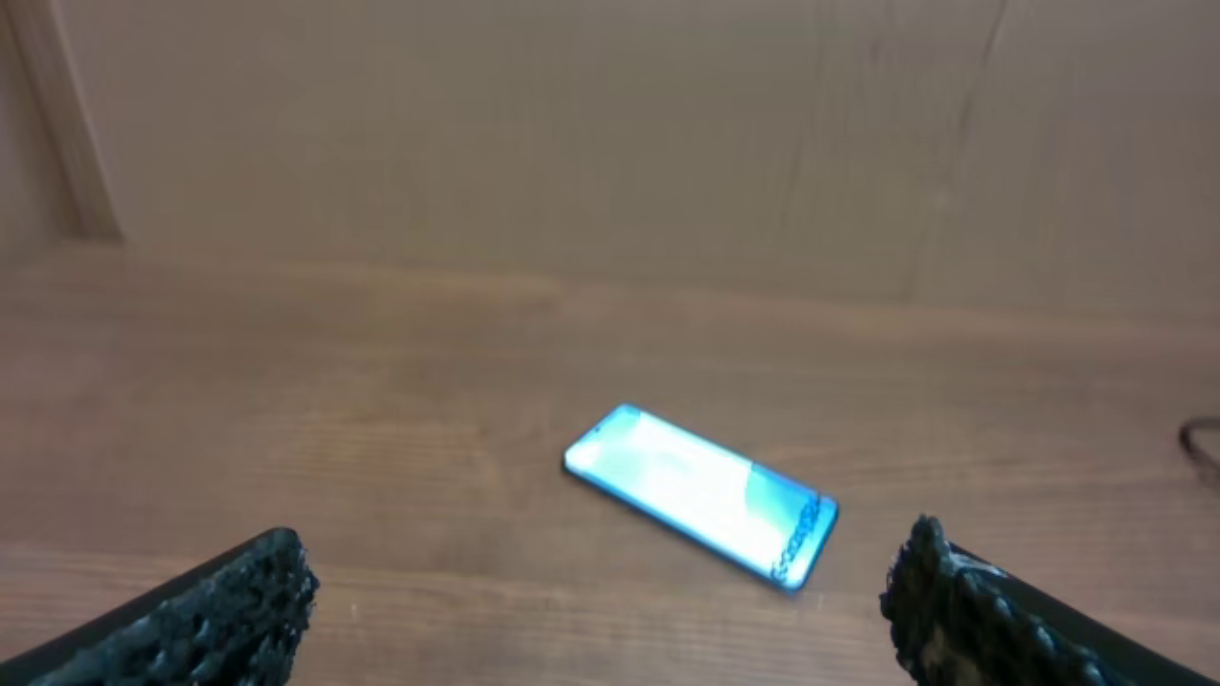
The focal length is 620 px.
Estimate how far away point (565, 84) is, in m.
0.560
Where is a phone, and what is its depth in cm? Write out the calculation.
Position in the image: (759, 517)
Opposite edges: (588, 434), (819, 550)
Apparent span = √((819 - 588)² + (550 - 434)²) = 258 px
Real span ≈ 15.6 cm
Depth = focal length · real span / apparent span = 620 · 15.6 / 258 = 37.5 cm
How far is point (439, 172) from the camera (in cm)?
60.1
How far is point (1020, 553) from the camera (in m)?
0.359
